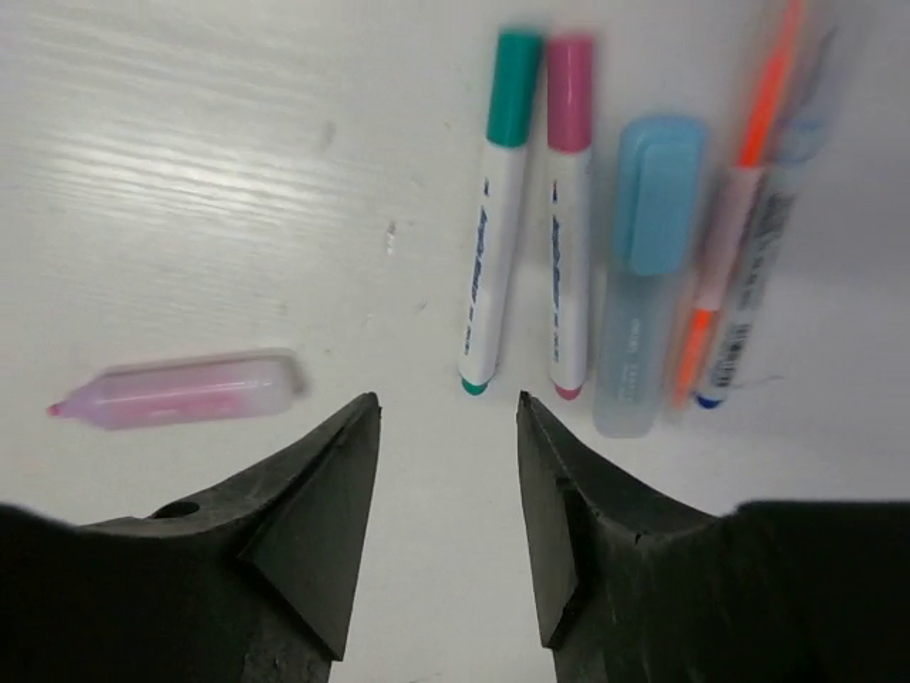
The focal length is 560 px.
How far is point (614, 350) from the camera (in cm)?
20.8
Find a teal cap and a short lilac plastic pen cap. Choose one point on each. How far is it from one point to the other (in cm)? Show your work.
Teal cap: at (519, 49), depth ≈ 15.1 cm
Short lilac plastic pen cap: at (570, 50), depth ≈ 15.4 cm
Offset across the image ≈ 1.4 cm
Depth offset = 15.4 − 15.1 = 0.3 cm
Straight-line distance = √(offset across the image² + depth offset²) = √(1.4² + 0.3²) = 1.4 cm
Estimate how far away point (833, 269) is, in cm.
19.2
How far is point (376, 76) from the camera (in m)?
0.164
